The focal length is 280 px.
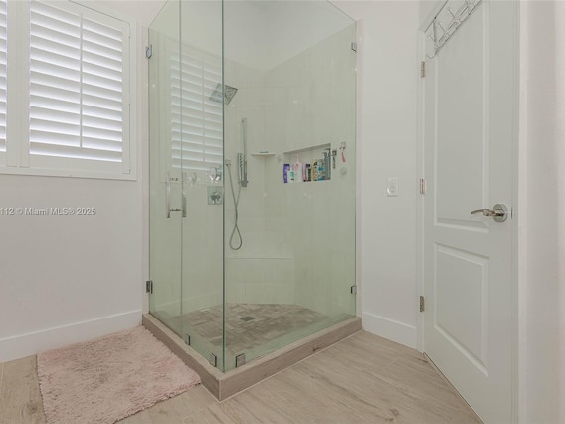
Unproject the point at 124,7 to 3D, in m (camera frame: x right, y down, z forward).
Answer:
(-1.26, -1.63, 2.26)

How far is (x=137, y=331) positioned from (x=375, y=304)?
72.7 inches

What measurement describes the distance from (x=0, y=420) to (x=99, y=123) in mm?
1808

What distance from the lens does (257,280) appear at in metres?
2.26

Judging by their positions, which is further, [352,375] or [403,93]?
[403,93]

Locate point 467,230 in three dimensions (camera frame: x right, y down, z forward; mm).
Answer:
(929, 93, 1392)

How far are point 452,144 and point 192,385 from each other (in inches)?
75.3

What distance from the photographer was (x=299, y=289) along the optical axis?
2.34 metres

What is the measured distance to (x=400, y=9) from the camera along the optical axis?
6.49 ft

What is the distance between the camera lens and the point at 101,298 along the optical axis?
7.02ft

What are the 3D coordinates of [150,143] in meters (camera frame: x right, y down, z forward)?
(-1.10, -0.57, 2.36)

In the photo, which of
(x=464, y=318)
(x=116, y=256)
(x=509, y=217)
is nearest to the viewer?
(x=509, y=217)

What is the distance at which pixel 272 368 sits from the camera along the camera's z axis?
1589 mm

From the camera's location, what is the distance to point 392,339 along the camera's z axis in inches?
79.6

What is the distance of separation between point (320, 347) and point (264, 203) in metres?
1.21

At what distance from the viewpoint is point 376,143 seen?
2.13 m

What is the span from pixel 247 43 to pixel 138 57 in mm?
893

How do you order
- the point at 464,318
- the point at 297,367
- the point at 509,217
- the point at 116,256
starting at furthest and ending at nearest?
the point at 116,256
the point at 297,367
the point at 464,318
the point at 509,217

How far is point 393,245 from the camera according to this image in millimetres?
2033

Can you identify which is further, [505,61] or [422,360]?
[422,360]

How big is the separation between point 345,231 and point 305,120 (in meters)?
0.99

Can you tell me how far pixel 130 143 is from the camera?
2263 millimetres

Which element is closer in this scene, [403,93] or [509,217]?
[509,217]
